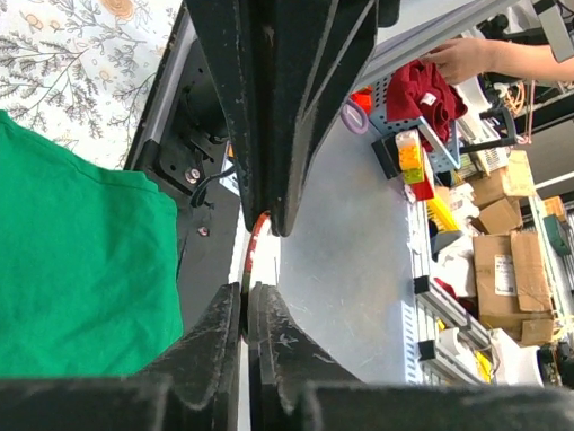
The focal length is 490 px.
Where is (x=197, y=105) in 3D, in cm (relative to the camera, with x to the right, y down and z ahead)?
(-8.7, -10.6, 46.9)

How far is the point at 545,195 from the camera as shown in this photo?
4.291 m

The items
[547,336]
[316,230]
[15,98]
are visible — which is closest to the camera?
[15,98]

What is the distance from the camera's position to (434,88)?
920 millimetres

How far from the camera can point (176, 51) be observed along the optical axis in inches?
20.07

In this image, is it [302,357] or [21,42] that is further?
[21,42]

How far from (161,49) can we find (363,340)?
1.361ft

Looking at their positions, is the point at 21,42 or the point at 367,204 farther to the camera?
the point at 367,204

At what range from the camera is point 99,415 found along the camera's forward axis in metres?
0.030

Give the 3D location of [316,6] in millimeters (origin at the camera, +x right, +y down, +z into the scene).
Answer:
(7, -51, 120)

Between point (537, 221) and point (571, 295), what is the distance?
24.46 inches

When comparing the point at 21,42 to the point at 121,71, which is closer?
the point at 21,42

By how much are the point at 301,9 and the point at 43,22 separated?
1.169ft

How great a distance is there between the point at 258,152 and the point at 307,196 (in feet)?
1.578

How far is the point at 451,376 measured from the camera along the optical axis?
76.6 centimetres

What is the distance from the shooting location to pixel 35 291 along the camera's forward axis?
1.006 ft

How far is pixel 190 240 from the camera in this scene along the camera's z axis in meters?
0.430

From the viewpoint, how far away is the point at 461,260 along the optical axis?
143.5 cm

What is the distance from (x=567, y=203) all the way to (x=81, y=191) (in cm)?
457.3

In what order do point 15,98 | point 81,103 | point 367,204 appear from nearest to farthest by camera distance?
1. point 15,98
2. point 81,103
3. point 367,204

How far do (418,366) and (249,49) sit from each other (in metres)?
0.664

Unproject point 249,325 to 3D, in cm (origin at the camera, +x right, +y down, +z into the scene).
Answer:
(-0.8, 2.4, 10.7)

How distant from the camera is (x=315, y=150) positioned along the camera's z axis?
0.548ft
